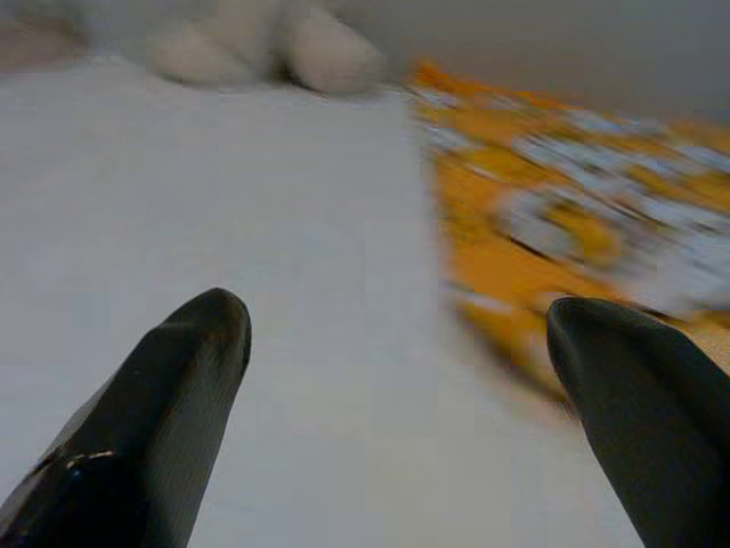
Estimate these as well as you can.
Estimate how far point (x=497, y=287) lies from point (x=111, y=98) in the physical scene. 75 cm
ok so point (x=497, y=287) and point (x=111, y=98), which one is further away from the camera in this shot Point (x=111, y=98)
Compute the norm of the vector from point (x=567, y=322) to point (x=191, y=347). 7 cm
Could you check if point (x=191, y=347) is closer to the camera than 3 cm? No
Which of point (x=384, y=248) and point (x=84, y=293) is the camera farther from? Point (x=384, y=248)
